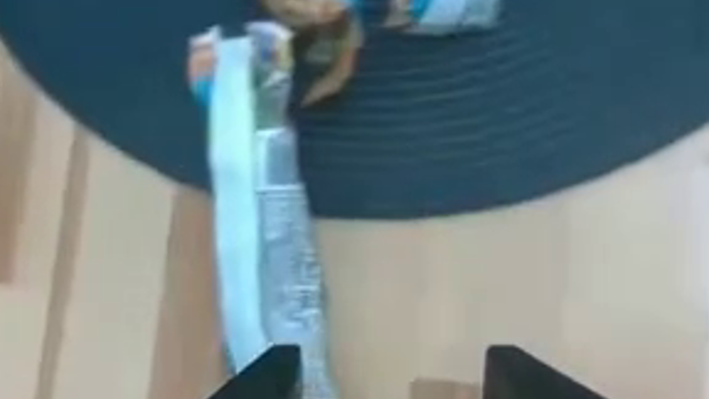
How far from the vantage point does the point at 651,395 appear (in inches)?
9.47

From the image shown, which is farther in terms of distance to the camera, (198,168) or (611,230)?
(198,168)

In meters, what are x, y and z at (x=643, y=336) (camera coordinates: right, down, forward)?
(0.087, 0.042, 0.244)

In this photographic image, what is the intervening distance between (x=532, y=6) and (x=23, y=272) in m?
0.202

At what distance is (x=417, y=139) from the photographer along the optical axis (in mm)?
266

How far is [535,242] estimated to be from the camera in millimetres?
255

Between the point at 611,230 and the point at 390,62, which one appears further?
the point at 390,62

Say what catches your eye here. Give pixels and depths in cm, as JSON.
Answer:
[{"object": "silvery bar", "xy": [262, 259], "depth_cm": 24.5}]

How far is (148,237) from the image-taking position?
28.0 cm

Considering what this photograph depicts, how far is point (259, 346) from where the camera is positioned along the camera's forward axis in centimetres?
24.6

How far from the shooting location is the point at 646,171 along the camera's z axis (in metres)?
0.252

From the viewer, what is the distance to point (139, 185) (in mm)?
284

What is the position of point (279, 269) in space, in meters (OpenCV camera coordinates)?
(-0.024, 0.022, 0.248)

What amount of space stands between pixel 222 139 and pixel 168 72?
56mm

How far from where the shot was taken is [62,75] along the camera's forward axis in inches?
11.64

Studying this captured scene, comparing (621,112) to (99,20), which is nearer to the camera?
(621,112)

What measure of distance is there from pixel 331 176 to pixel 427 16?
6.1 centimetres

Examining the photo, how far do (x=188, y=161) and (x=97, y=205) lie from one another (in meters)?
0.039
